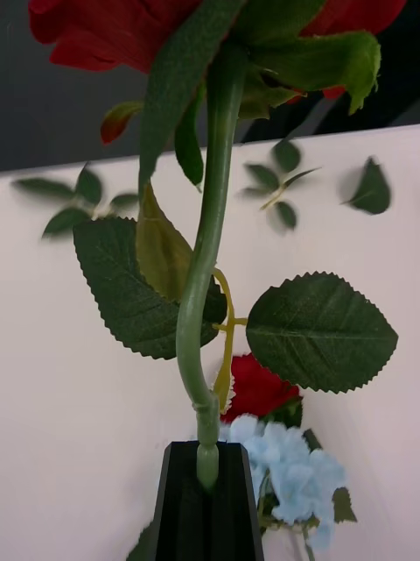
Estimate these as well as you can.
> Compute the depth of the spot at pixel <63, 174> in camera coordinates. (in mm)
423 mm.
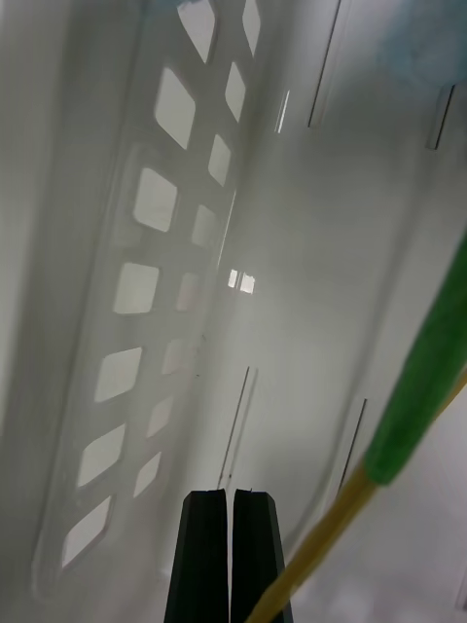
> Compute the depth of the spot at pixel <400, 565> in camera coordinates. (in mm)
160 mm.
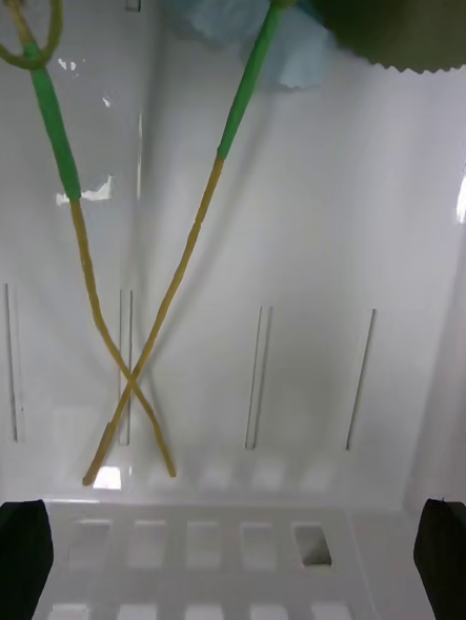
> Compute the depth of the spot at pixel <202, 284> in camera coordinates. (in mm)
177 mm.
